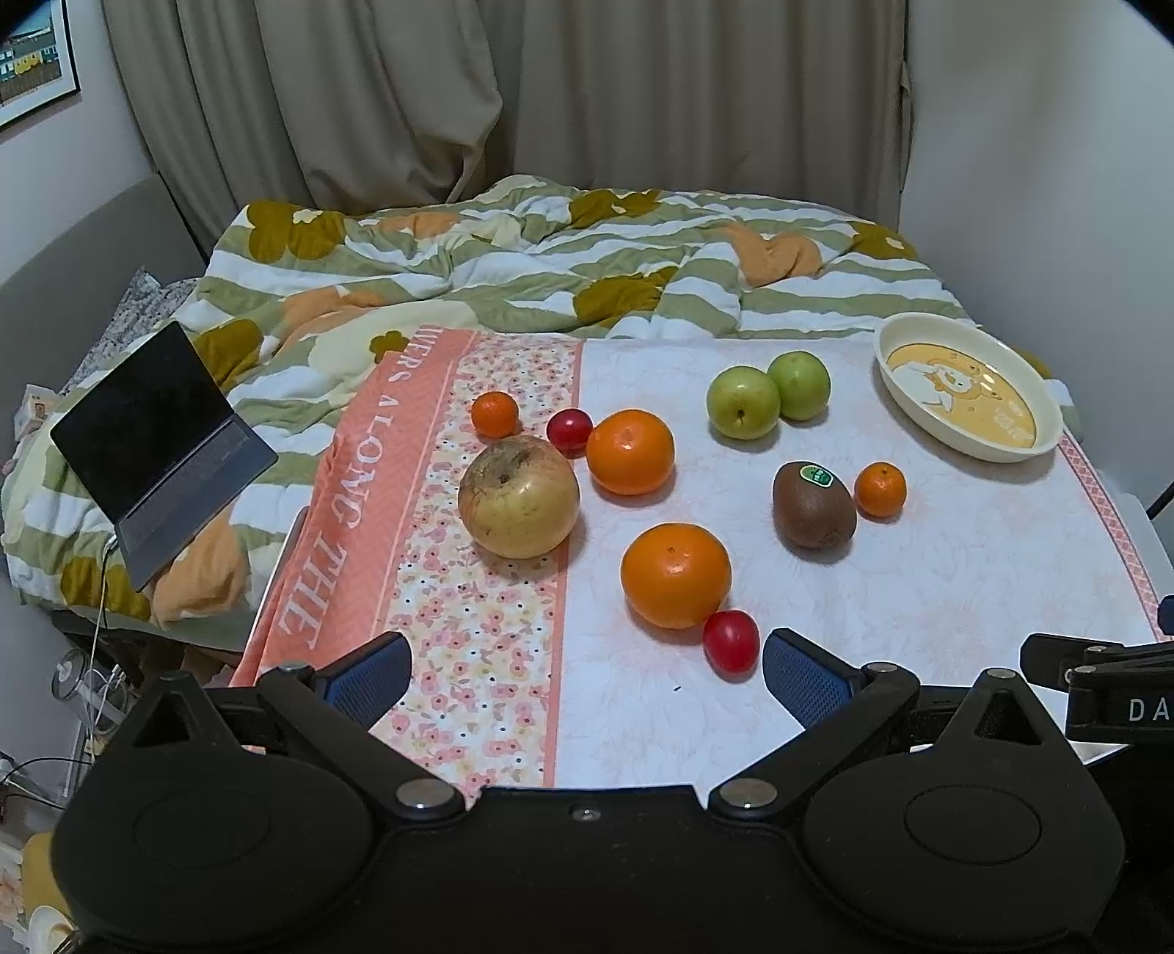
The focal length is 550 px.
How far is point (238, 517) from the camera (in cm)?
63.2
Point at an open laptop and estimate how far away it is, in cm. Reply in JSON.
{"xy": [159, 449], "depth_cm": 69.9}
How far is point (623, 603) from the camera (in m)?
0.317
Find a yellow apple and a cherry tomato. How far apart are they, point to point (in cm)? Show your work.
Yellow apple: at (519, 497), depth ~ 29.7 cm
Cherry tomato: at (570, 431), depth ~ 38.3 cm
Offset in the image plane ~ 5.5 cm
Depth offset = 38.3 - 29.7 = 8.6 cm
Distance = sqrt(offset in the image plane**2 + depth offset**2) = sqrt(5.5**2 + 8.6**2) = 10.2 cm
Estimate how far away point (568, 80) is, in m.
1.103
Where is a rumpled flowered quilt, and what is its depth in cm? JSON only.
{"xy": [515, 258], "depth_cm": 93.8}
